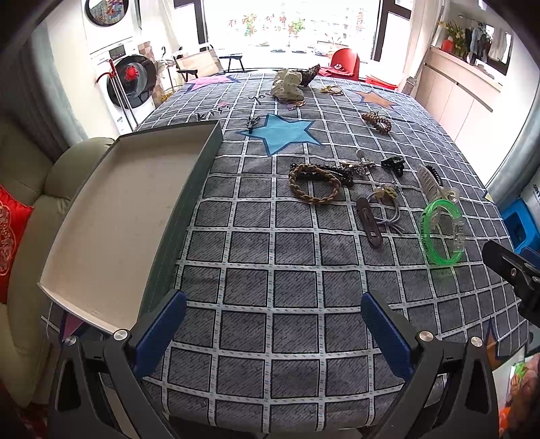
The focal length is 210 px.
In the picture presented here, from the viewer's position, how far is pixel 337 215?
0.219 metres

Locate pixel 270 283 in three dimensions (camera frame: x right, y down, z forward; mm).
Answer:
(-1, 46, 180)

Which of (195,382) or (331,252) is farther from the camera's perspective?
(331,252)

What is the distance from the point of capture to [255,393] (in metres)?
0.127

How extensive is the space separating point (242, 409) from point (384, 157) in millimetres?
362

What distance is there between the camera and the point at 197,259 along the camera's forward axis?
0.192 m

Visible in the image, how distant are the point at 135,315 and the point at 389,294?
0.806ft

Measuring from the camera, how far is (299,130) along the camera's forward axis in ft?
1.014

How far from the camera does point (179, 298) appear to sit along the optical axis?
0.322 feet

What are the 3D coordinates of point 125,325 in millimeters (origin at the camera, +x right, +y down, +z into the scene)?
(-144, 92, 152)

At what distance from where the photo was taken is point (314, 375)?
135mm

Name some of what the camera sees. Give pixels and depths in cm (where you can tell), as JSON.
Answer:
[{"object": "beige sofa", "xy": [46, 225]}, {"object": "brown coil tie", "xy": [378, 122]}, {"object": "small black clip", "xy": [251, 123], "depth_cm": 32.0}, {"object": "shallow empty box lid", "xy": [111, 216], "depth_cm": 21.8}, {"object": "bangle", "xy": [442, 233]}, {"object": "cream scrunchie", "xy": [287, 84], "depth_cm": 35.9}]

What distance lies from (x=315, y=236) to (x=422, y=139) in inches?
14.28

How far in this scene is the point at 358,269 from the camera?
0.184 meters

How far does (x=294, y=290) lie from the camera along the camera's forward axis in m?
0.176

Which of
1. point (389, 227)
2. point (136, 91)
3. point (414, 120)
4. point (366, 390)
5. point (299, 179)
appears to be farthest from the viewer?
point (136, 91)

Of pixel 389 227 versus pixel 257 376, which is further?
pixel 389 227

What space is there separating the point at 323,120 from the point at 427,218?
0.823ft
